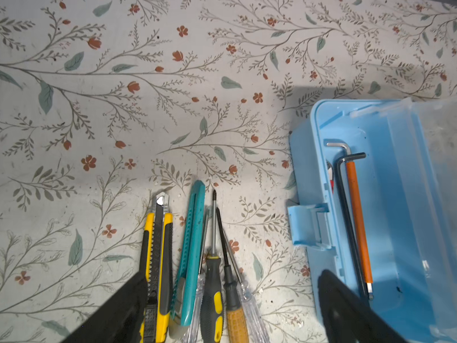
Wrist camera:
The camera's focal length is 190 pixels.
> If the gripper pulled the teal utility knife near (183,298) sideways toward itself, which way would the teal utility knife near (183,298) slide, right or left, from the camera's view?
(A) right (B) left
A
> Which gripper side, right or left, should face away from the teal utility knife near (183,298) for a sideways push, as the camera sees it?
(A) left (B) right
B
